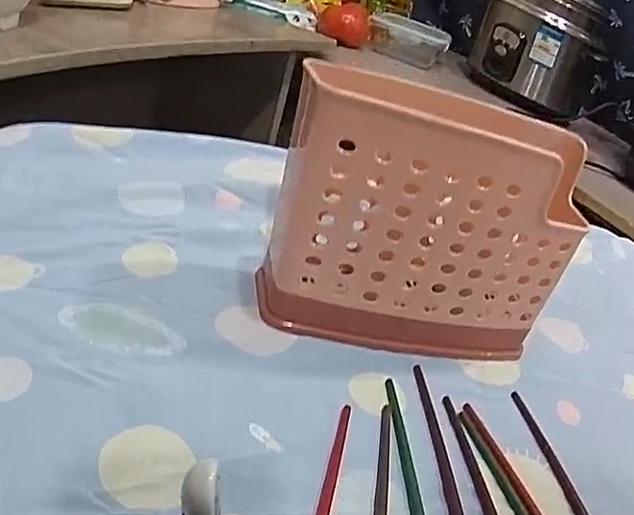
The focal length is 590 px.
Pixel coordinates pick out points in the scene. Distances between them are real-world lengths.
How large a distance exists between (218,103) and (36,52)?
1.673 ft

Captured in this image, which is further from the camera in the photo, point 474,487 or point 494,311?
point 494,311

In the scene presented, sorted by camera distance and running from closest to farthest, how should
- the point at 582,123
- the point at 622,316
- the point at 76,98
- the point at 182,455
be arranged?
the point at 182,455 < the point at 622,316 < the point at 76,98 < the point at 582,123

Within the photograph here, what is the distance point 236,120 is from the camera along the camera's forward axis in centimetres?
104.4

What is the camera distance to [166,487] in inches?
9.31

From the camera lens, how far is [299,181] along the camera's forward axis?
12.30 inches

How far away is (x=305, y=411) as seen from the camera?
0.983 feet

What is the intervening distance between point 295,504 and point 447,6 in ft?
4.750

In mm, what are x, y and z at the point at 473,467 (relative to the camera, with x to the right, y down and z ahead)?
(88, 108, 297)

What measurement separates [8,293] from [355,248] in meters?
0.201

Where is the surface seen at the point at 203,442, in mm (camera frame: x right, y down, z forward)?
(-52, 87, 264)

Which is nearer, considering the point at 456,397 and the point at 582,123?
the point at 456,397

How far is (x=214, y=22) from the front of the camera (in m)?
0.836

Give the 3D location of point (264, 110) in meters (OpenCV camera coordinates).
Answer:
(-0.083, -0.255, 1.001)

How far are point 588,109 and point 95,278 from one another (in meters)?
1.301

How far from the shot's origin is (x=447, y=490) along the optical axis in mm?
279

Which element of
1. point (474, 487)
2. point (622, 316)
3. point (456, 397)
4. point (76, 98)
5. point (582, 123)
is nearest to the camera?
point (474, 487)

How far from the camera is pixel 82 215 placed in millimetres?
385

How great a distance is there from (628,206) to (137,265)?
72.5 cm

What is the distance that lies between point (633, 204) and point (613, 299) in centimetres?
38.5

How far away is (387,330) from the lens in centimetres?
35.9

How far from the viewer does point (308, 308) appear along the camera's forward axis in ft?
1.140

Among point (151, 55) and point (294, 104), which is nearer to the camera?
point (151, 55)
